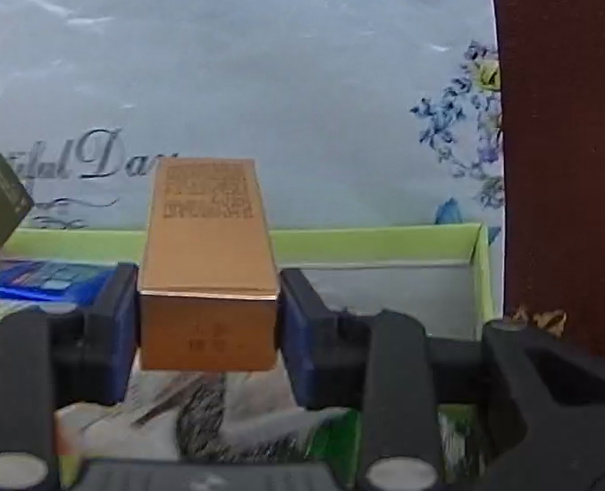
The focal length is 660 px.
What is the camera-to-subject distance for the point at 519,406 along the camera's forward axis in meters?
0.07

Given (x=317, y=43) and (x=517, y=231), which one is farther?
(x=517, y=231)

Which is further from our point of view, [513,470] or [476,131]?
[476,131]

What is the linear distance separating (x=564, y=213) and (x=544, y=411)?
0.25 meters

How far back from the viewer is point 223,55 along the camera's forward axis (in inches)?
11.54

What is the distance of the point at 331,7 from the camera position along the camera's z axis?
27.6 centimetres

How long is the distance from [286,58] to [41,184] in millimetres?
154

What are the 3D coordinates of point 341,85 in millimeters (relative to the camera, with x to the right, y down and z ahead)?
(18, -71, 291)

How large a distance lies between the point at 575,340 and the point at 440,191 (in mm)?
117

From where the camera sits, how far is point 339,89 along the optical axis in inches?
11.50

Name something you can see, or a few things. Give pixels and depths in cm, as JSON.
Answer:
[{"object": "gold box", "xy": [209, 265], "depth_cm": 13.1}]

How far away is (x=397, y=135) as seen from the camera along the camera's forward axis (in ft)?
0.98

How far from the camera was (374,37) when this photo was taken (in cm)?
27.9

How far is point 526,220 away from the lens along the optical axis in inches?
12.17

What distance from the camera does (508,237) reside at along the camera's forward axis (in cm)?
31.5

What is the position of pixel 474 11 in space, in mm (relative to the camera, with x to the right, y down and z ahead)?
(77, -98, 268)

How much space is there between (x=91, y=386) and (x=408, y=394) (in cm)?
4.6

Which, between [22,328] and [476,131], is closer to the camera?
[22,328]
